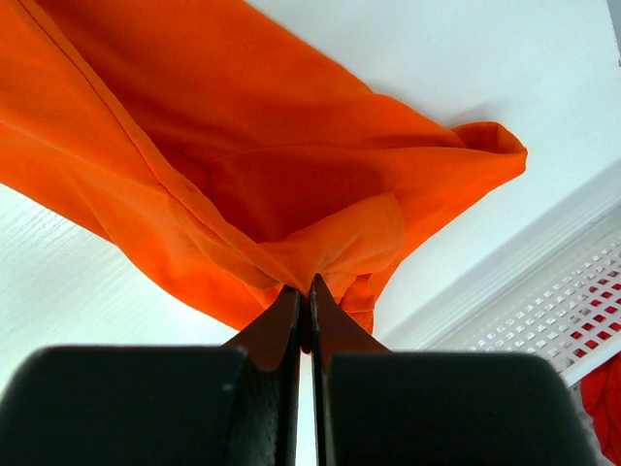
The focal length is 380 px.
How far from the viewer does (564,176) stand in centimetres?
32.0

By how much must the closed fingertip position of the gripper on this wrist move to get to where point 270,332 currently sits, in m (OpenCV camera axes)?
(-0.007, 0.005, -0.063)

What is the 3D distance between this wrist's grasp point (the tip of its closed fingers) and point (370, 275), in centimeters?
14.0

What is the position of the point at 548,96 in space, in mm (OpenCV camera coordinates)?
(183, -105, 290)

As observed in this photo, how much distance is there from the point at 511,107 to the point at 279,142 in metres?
0.18

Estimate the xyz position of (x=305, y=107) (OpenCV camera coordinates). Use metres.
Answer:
(-0.004, -0.081, 0.246)

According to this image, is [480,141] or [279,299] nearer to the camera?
[279,299]

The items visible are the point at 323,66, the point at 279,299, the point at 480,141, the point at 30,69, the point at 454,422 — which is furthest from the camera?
the point at 480,141

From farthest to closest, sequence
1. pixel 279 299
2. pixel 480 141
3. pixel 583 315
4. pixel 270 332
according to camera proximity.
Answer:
pixel 583 315 → pixel 480 141 → pixel 279 299 → pixel 270 332

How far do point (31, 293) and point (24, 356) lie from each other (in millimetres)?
54

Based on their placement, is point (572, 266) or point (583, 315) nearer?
point (583, 315)

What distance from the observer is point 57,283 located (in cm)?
26.1

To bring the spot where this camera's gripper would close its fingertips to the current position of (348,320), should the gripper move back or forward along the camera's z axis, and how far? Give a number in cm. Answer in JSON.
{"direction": "back", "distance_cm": 5.5}

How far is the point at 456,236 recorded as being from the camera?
12.53 inches

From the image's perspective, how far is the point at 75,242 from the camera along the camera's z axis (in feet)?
0.83

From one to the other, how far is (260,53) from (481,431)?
0.793 ft

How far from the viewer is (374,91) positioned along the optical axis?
260mm

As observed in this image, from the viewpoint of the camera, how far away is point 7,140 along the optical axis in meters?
0.21

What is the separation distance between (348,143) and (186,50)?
11.4 centimetres

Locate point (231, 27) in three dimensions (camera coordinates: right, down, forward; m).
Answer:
(-0.048, -0.121, 0.223)

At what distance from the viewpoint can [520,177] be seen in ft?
1.02

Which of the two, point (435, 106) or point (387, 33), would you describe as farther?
point (435, 106)

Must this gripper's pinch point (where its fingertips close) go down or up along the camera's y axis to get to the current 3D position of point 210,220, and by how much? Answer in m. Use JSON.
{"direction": "up", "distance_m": 0.023}

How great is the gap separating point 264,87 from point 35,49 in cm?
12.5

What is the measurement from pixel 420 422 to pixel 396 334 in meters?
0.33

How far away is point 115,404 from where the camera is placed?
1.19 inches

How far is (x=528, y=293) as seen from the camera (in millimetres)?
350
